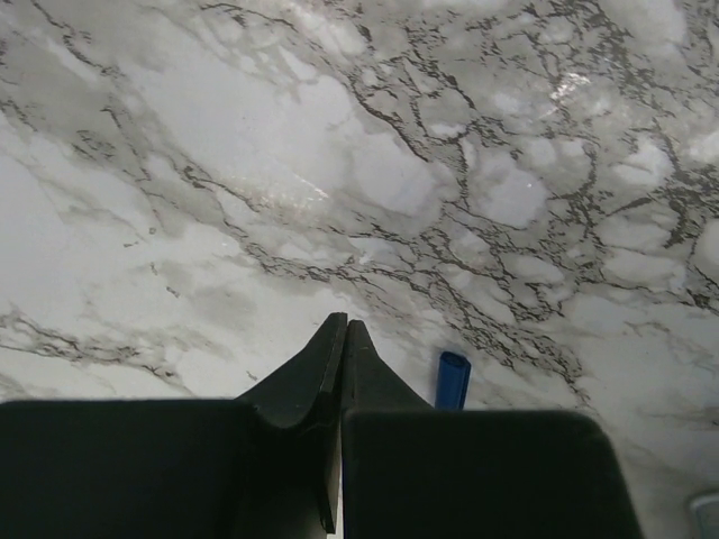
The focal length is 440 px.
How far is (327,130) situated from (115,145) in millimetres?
79

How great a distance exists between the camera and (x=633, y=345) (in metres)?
0.187

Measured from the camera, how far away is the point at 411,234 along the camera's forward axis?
0.557 ft

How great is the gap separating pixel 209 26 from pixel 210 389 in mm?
157

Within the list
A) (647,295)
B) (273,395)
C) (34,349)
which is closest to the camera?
(273,395)

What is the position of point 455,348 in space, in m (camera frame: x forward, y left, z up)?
(0.194, -0.041, -0.032)

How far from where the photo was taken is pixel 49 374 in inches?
8.55

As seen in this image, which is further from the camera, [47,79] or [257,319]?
[257,319]

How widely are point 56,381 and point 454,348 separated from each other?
19.7cm

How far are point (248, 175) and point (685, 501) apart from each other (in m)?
0.273

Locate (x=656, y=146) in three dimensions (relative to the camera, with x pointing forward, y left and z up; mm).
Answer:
(149, -101, 44)

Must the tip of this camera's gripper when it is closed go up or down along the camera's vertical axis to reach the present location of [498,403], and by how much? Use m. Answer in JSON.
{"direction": "down", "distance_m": 0.042}

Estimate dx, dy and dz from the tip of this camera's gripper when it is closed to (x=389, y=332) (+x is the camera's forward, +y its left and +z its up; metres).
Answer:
(0.043, -0.018, -0.007)

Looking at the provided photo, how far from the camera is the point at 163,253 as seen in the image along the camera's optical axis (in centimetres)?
18.1

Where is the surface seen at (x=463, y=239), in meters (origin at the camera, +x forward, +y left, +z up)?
(0.170, -0.039, 0.014)

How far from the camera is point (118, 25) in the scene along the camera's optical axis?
0.142m

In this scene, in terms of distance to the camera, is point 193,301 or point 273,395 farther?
point 193,301

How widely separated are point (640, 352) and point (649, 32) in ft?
0.411

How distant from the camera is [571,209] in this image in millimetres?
161

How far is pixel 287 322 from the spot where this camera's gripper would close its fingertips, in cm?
5.1

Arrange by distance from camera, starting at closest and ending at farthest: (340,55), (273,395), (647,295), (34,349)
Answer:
(273,395) → (340,55) → (647,295) → (34,349)

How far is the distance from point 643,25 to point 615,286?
0.092 metres

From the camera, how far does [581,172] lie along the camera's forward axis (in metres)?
0.155

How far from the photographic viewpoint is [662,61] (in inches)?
5.39

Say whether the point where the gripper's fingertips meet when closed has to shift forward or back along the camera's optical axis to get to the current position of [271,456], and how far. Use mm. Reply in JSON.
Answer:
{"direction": "back", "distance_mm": 102}

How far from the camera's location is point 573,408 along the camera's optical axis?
0.205m

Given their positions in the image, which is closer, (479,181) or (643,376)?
(479,181)
